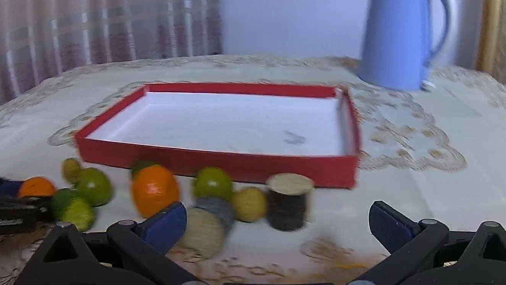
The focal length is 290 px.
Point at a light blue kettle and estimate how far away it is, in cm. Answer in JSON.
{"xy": [398, 55], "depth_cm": 49.7}
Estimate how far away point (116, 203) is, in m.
0.226
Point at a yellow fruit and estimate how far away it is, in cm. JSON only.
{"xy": [250, 199], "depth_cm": 21.2}
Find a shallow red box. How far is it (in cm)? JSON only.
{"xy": [254, 131], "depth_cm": 35.6}
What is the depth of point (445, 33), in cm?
44.1
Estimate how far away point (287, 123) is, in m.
0.374
